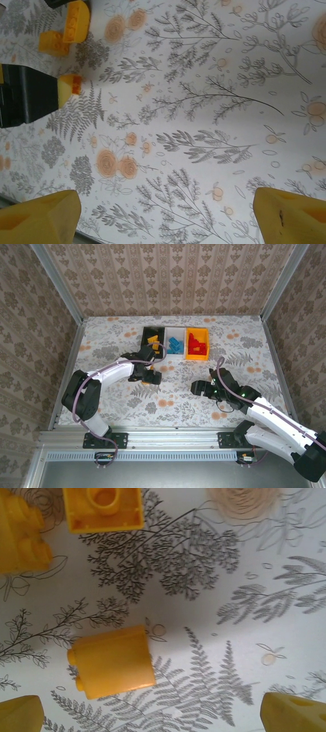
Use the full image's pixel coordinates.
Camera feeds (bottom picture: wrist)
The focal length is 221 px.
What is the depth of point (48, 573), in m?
0.12
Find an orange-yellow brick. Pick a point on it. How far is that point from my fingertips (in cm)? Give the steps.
Where the fingertips would meet: pixel (151, 703), depth ≈ 9.4 cm
Orange-yellow brick: pixel (113, 661), depth ≈ 11.3 cm
Ahead = object depth - fingertip depth = 11.3 - 9.4 = 1.9 cm
Right of the fingertips ≈ -1.9 cm
Down from the fingertips ≈ -1.5 cm
Distance = √(ahead² + right² + down²) = √(1.9² + (-1.9)² + (-1.5)²) = 3.1 cm
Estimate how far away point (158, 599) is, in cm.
12.4
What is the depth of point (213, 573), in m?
0.12
